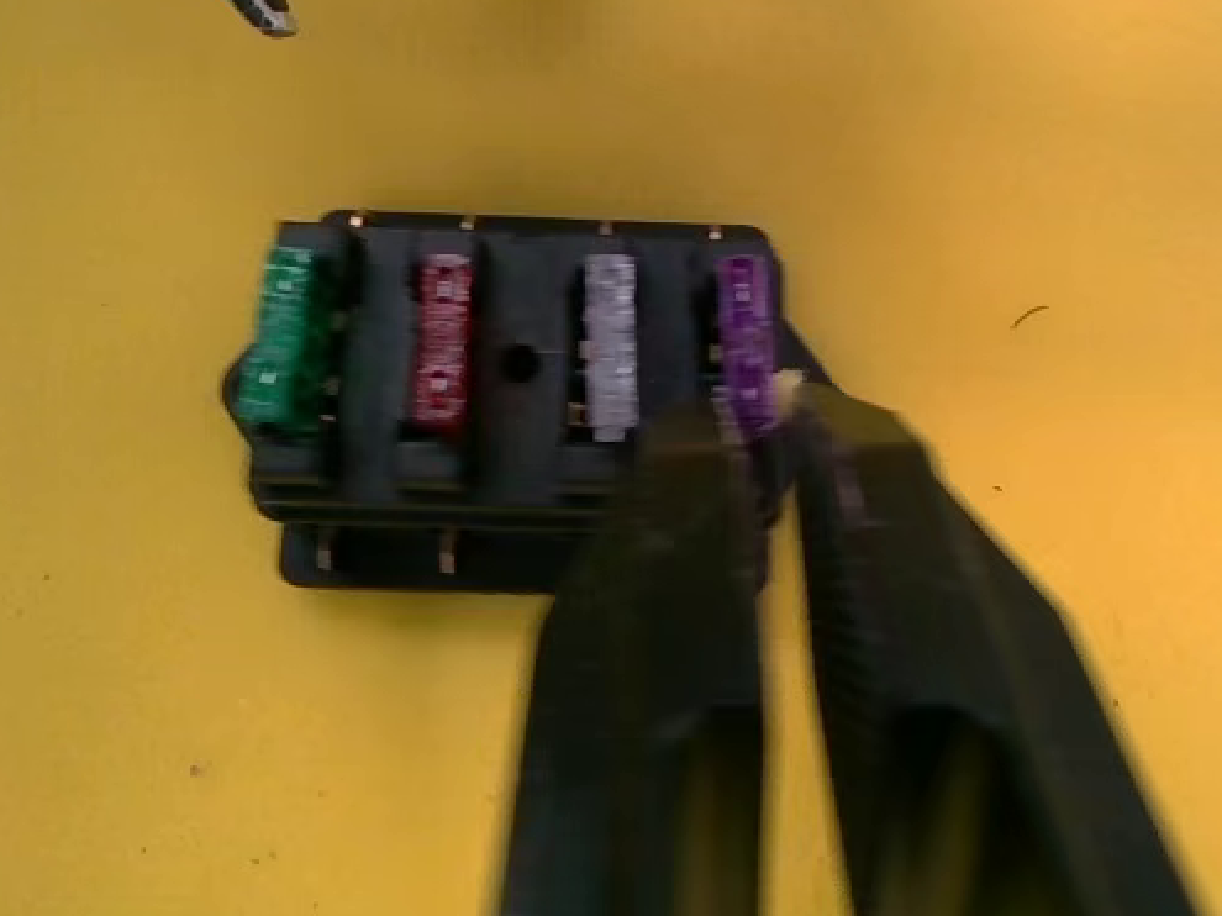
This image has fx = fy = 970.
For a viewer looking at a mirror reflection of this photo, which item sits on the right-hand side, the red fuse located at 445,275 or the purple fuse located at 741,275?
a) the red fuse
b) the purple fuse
a

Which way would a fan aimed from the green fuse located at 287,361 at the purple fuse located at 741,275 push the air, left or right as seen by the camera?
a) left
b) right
b

